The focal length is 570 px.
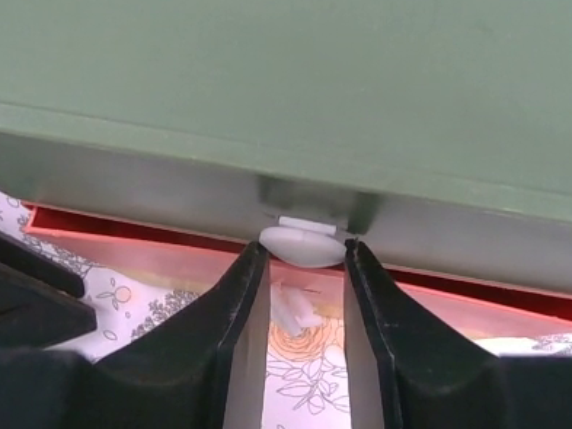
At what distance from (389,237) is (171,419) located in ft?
0.312

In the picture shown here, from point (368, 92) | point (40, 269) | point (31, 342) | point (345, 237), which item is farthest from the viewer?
point (40, 269)

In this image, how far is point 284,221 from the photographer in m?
0.137

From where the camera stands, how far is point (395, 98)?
4.55 inches

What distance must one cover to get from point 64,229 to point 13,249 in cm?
14.1

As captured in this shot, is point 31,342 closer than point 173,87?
No

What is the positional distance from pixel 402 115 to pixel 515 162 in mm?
25

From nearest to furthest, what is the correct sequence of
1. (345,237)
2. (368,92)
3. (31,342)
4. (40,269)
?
(368,92), (345,237), (31,342), (40,269)

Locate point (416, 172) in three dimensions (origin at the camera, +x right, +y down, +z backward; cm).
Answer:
(2.6, -0.8, -11.1)

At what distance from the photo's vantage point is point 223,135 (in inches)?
4.49

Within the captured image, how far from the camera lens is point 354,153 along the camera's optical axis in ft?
0.369

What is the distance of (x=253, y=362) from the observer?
0.355 feet

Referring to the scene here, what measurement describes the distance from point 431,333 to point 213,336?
0.033 meters

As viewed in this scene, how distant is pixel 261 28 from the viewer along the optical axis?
120 mm

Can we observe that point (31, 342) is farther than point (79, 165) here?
Yes

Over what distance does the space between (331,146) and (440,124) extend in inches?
0.90

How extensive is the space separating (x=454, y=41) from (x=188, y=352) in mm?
83

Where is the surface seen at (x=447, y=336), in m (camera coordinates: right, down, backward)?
(0.024, 0.018, -0.086)

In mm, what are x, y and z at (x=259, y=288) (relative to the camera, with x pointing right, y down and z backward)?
(-5, 15, -117)

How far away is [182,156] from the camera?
4.39 inches

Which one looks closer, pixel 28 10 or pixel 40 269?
pixel 28 10

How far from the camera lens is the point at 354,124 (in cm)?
11.4

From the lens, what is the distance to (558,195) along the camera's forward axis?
10.9cm
